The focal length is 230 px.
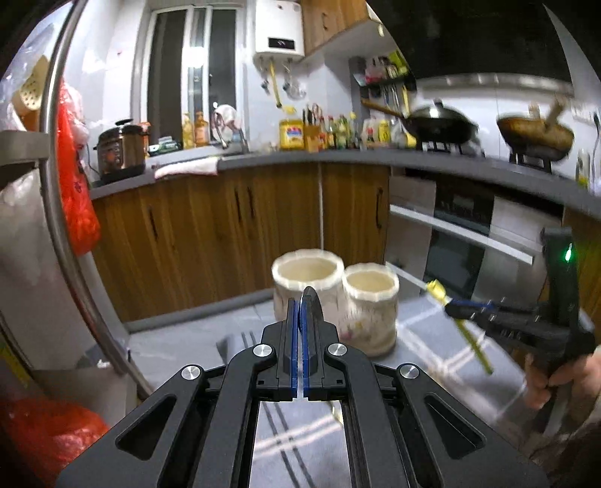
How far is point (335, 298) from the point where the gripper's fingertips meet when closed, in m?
0.13

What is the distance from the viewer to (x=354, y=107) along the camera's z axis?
54.91 inches

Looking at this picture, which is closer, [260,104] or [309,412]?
[309,412]

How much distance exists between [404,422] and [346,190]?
999 millimetres

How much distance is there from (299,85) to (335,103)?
342 mm

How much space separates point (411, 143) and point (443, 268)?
0.89 metres

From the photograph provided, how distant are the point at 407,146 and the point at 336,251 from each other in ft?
2.52

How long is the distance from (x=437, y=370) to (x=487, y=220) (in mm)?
420

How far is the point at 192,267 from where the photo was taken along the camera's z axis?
102.5cm

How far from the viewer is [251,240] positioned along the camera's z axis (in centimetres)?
112.2

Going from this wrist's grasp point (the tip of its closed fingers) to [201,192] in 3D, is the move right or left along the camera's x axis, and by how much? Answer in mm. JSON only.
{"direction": "left", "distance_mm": 437}

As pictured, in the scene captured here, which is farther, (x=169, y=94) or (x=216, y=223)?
(x=169, y=94)

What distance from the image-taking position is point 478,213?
473 millimetres

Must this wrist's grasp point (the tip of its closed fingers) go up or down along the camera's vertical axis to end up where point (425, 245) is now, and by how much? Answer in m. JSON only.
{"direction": "up", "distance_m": 0.043}

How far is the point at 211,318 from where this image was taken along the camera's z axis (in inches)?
45.76

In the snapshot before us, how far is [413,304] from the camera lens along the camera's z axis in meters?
0.42

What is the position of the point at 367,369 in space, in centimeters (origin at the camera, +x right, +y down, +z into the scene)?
(2.2, 4.1, 6.8)

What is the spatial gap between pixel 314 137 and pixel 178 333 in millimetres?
1448

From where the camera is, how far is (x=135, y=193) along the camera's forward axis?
0.79m

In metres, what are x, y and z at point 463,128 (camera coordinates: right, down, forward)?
(0.624, -0.460, 0.638)

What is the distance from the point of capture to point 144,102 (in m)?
1.12

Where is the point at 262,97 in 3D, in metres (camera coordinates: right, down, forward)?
(-0.271, -1.070, 1.371)

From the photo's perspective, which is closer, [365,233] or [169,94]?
[365,233]

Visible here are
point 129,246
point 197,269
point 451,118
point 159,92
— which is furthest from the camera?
point 159,92

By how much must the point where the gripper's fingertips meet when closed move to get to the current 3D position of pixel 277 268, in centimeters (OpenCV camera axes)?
(-2.7, -1.1, 13.8)

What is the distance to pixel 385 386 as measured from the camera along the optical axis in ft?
0.23

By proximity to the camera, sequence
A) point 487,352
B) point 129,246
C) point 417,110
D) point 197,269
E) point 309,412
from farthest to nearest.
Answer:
point 197,269, point 129,246, point 417,110, point 487,352, point 309,412
